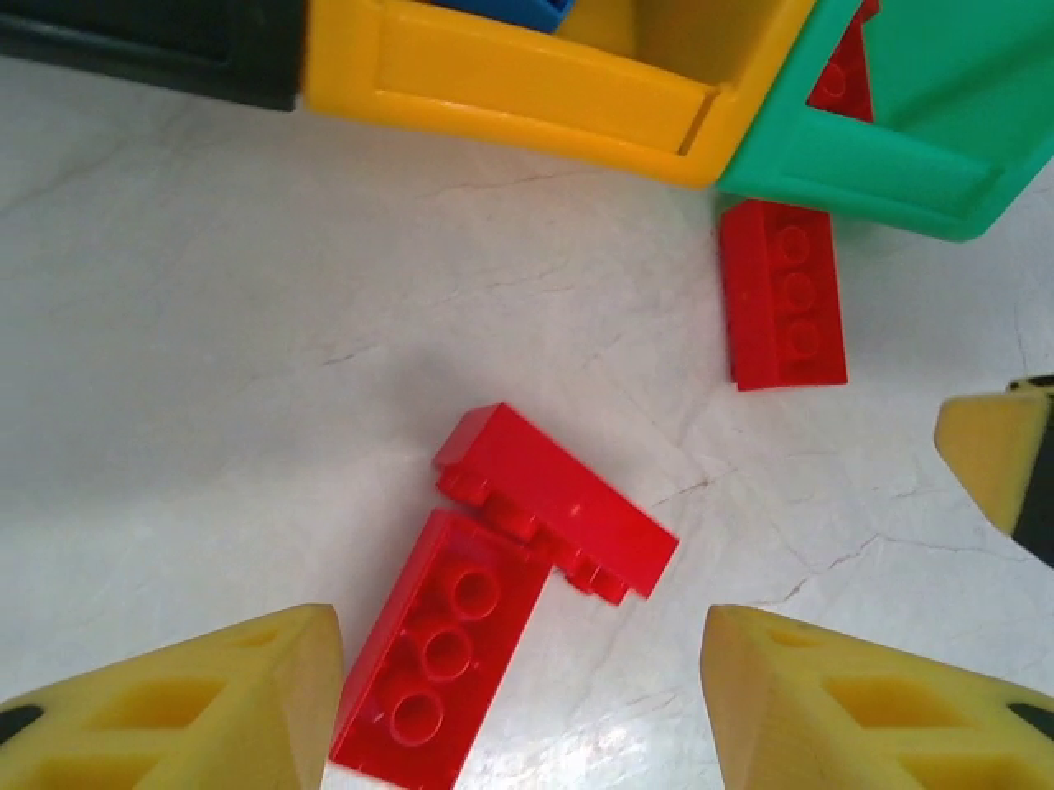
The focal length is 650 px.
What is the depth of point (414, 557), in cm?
17.2
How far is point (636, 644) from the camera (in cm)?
20.3
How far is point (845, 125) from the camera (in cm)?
19.5
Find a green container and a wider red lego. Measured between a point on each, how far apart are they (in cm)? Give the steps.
Green container: pixel (960, 135), depth ≈ 23.9 cm
Wider red lego: pixel (778, 247), depth ≈ 21.3 cm
Difference in the image plane ≈ 9.3 cm
Depth difference = 23.9 − 21.3 = 2.6 cm
Straight-line distance = √(difference in the image plane² + depth difference²) = √(9.3² + 2.6²) = 9.7 cm
